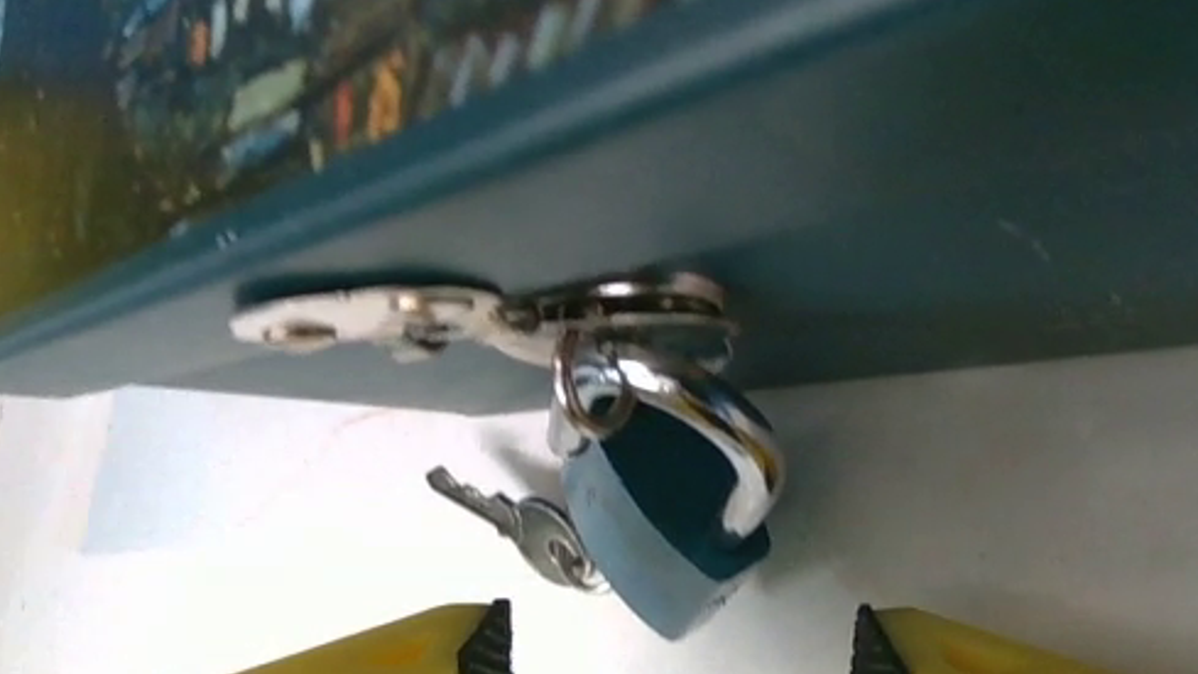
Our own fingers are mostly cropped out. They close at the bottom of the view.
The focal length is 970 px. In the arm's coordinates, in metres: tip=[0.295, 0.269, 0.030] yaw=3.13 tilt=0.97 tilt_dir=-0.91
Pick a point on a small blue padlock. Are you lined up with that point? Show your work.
Small blue padlock: at (657, 520)
Where the gripper would land if it went straight down: (807, 641)
Offset right in the picture: about 0.001 m
Offset up in the picture: about 0.012 m
Picture right, in the arm's axes = (cos(yaw), sin(yaw)) = (cos(3.13), sin(3.13)) = (-1.000, 0.012)
Picture up, in the arm's axes = (-sin(yaw), cos(yaw)) = (-0.012, -1.000)
Move = offset right * picture right + offset up * picture up = 0.001 * (-1.000, 0.012) + 0.012 * (-0.012, -1.000) = (-0.001, -0.012) m
Target = tip + move = (0.295, 0.269) + (-0.001, -0.012) = (0.294, 0.257) m
Length of the move = sqrt((-0.001)^2 + (-0.012)^2) = 0.012 m
Lined up (within 0.02 m)? 0.012 < 0.02, so yes
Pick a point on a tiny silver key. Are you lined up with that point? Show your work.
Tiny silver key: at (505, 518)
Where the gripper would land if it went straight down: (807, 641)
Offset right in the picture: about -0.047 m
Offset up in the picture: about 0.013 m
Picture right, in the arm's axes = (cos(yaw), sin(yaw)) = (cos(3.13), sin(3.13)) = (-1.000, 0.012)
Picture up, in the arm's axes = (-sin(yaw), cos(yaw)) = (-0.012, -1.000)
Move = offset right * picture right + offset up * picture up = -0.047 * (-1.000, 0.012) + 0.013 * (-0.012, -1.000) = (0.047, -0.014) m
Target = tip + move = (0.295, 0.269) + (0.047, -0.014) = (0.342, 0.255) m
Length of the move = sqrt(0.047^2 + (-0.014)^2) = 0.049 m
Lined up (within 0.02 m)? 0.049 >= 0.02, so no
